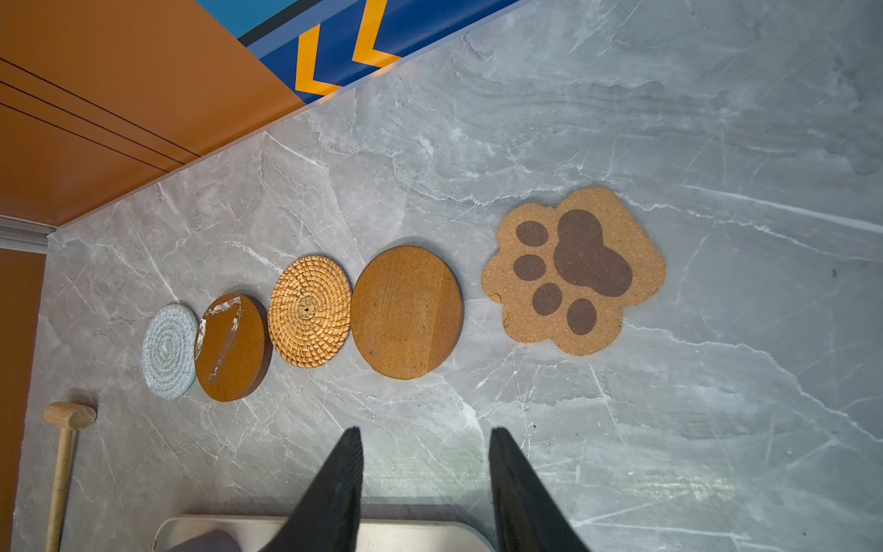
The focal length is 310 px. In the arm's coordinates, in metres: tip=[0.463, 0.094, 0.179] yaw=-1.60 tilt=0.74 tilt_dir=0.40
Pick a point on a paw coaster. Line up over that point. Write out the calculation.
Paw coaster: at (577, 263)
Spot straight below the gripper: (508, 379)
Offset right in the picture ≈ 0.057 m
Offset up in the picture ≈ 0.083 m
Picture right, in the arm's axes = (cos(yaw), sin(yaw)) = (cos(-1.60), sin(-1.60)) = (-0.029, -1.000)
Picture up, in the arm's axes = (-sin(yaw), cos(yaw)) = (1.000, -0.029)
Move = offset right × picture right + offset up × picture up = 0.057 × (-0.029, -1.000) + 0.083 × (1.000, -0.029) = (0.081, -0.059) m
Goal = tip + move = (0.463, 0.094) + (0.081, -0.059) = (0.544, 0.035) m
Distance to move = √(0.081² + (-0.059)²) = 0.100 m
Lined up to begin with (within 0.02 m)? 0.100 ≥ 0.02, so no
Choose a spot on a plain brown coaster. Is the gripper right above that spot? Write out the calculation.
Plain brown coaster: at (406, 313)
Spot straight below the gripper: (508, 379)
Offset right in the picture ≈ -0.084 m
Offset up in the picture ≈ 0.050 m
Picture right, in the arm's axes = (cos(yaw), sin(yaw)) = (cos(-1.60), sin(-1.60)) = (-0.029, -1.000)
Picture up, in the arm's axes = (-sin(yaw), cos(yaw)) = (1.000, -0.029)
Move = offset right × picture right + offset up × picture up = -0.084 × (-0.029, -1.000) + 0.050 × (1.000, -0.029) = (0.052, 0.083) m
Goal = tip + move = (0.463, 0.094) + (0.052, 0.083) = (0.515, 0.177) m
Distance to move = √(0.052² + 0.083²) = 0.098 m
Lined up (within 0.02 m)? 0.098 ≥ 0.02, so no
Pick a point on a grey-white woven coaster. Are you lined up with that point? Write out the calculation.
Grey-white woven coaster: at (167, 349)
Spot straight below the gripper: (508, 379)
Offset right in the picture ≈ -0.414 m
Offset up in the picture ≈ 0.013 m
Picture right, in the arm's axes = (cos(yaw), sin(yaw)) = (cos(-1.60), sin(-1.60)) = (-0.029, -1.000)
Picture up, in the arm's axes = (-sin(yaw), cos(yaw)) = (1.000, -0.029)
Move = offset right × picture right + offset up × picture up = -0.414 × (-0.029, -1.000) + 0.013 × (1.000, -0.029) = (0.025, 0.414) m
Goal = tip + move = (0.463, 0.094) + (0.025, 0.414) = (0.488, 0.508) m
Distance to move = √(0.025² + 0.414²) = 0.415 m
Lined up (within 0.02 m)? 0.415 ≥ 0.02, so no
